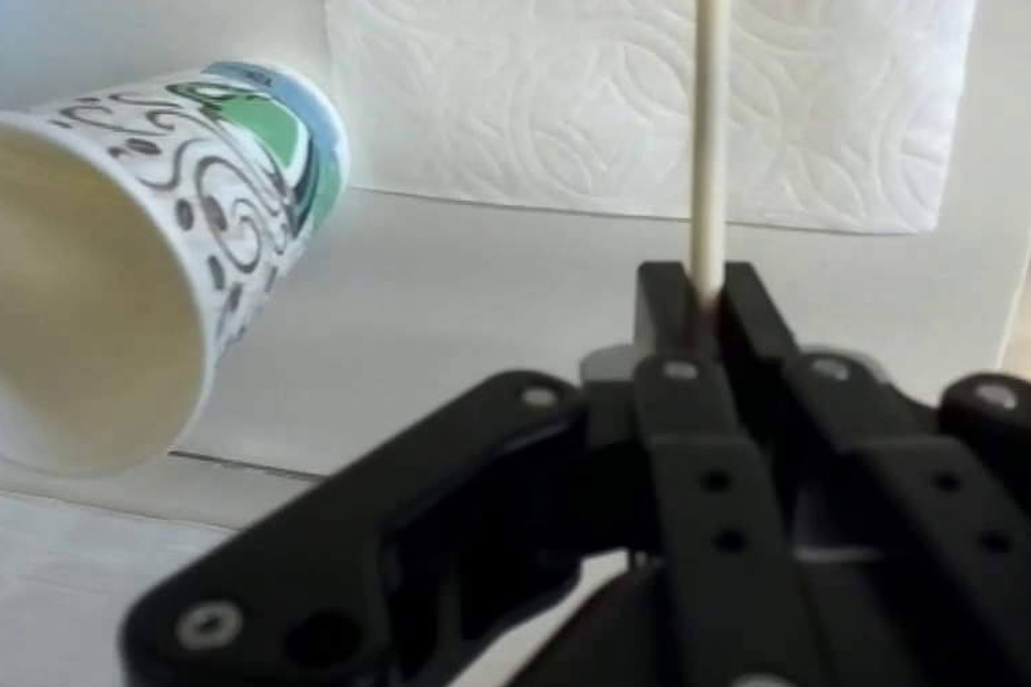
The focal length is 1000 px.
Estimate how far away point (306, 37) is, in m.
0.30
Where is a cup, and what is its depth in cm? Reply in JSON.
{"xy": [60, 300], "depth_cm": 25.5}
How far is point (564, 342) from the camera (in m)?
0.32
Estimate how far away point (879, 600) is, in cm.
9.1
